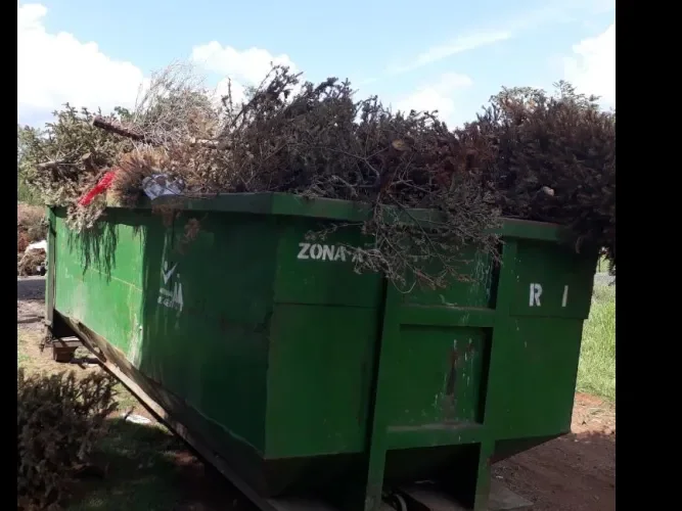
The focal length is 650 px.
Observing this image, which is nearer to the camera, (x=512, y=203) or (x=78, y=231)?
(x=512, y=203)

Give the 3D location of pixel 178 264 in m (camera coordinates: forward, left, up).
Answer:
(3.71, 0.93, -0.05)

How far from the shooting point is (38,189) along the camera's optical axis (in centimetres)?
646

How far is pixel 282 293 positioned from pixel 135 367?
2.14m

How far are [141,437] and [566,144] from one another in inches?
149

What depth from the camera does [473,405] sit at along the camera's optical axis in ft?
10.7

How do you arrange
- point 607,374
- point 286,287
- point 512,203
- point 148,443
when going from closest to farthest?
point 286,287 → point 512,203 → point 148,443 → point 607,374

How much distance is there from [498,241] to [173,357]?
198 cm

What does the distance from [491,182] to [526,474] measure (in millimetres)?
3044

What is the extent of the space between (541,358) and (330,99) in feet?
5.66

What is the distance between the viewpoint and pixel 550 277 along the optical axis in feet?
11.0

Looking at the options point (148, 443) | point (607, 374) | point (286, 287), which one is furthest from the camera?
point (607, 374)

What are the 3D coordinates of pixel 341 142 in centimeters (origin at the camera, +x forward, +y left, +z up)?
(305, 0, 53)

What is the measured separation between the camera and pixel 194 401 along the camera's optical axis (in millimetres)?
3525

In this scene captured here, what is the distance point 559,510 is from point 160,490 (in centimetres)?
278

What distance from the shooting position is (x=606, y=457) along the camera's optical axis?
6035 mm

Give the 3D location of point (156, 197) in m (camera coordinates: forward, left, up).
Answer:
(3.69, 1.05, 0.33)

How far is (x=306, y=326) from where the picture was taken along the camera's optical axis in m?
2.78

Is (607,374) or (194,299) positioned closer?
(194,299)

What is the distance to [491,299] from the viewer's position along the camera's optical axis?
3212mm

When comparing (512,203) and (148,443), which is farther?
(148,443)

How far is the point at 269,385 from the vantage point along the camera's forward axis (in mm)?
2756

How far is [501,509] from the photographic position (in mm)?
3388
